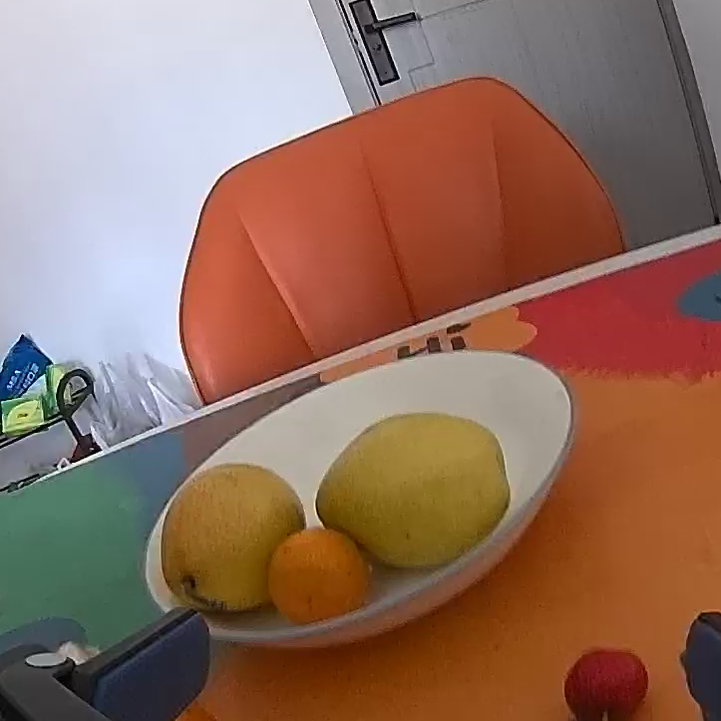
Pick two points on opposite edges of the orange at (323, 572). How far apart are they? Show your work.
True span ≈ 3.9 cm
Edge pixels: (268, 586), (366, 562)
Span in the image = √((366 − 268)² + (586 − 562)²) = 101 px
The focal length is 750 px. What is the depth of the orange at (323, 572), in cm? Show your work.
Depth = focal length × true span ÷ span in the image = 750 × 3.9 ÷ 101 = 29.0 cm
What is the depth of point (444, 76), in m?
1.736
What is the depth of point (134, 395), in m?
1.882
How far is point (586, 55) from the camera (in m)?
1.728
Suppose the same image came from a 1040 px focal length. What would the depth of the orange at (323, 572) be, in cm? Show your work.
Depth = focal length × true span ÷ span in the image = 1040 × 3.9 ÷ 101 = 40.2 cm
